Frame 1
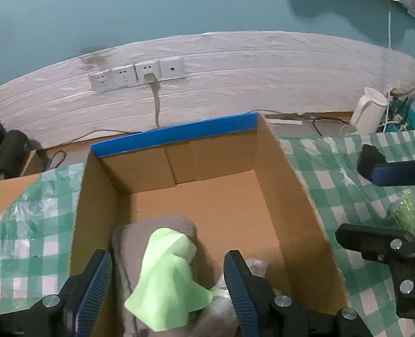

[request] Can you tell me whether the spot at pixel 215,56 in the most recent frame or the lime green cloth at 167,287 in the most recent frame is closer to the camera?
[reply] The lime green cloth at 167,287 in the most recent frame
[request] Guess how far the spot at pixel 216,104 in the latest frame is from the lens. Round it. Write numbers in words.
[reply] Ninety-four centimetres
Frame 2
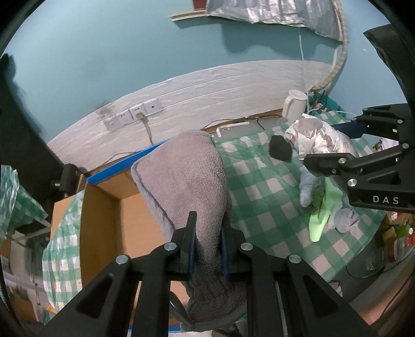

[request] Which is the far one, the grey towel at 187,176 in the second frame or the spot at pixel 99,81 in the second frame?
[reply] The spot at pixel 99,81 in the second frame
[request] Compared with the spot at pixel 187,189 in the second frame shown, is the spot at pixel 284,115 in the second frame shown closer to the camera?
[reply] Nope
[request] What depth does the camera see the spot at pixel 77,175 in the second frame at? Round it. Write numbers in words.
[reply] Eighty-one centimetres
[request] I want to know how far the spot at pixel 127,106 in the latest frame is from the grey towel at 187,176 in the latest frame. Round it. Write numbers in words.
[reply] Seventy-nine centimetres
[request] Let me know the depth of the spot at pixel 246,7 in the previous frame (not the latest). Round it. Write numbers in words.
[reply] Sixty-six centimetres
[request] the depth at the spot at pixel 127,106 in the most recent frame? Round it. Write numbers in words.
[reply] Seventy-one centimetres
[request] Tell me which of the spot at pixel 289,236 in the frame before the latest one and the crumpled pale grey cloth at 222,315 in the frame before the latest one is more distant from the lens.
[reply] The spot at pixel 289,236 in the frame before the latest one
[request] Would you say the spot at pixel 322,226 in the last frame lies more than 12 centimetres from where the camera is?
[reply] Yep
